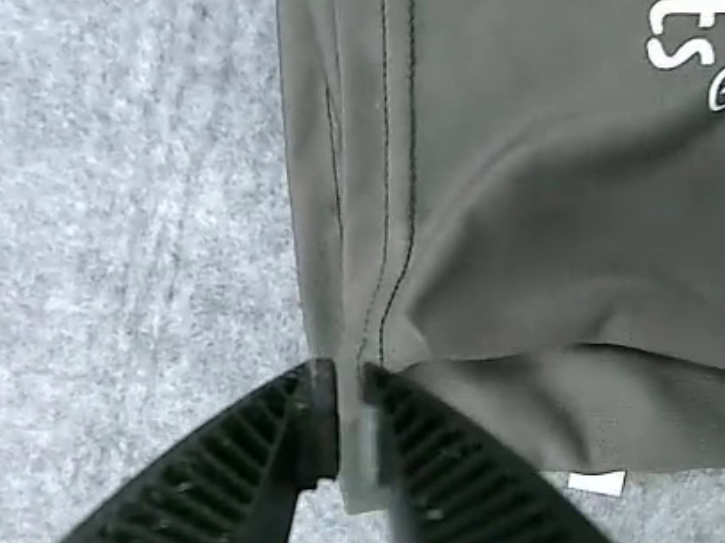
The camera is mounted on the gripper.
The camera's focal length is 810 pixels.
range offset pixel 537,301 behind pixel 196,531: 9.7 cm
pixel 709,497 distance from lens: 21.4 cm
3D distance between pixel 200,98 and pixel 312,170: 3.3 cm
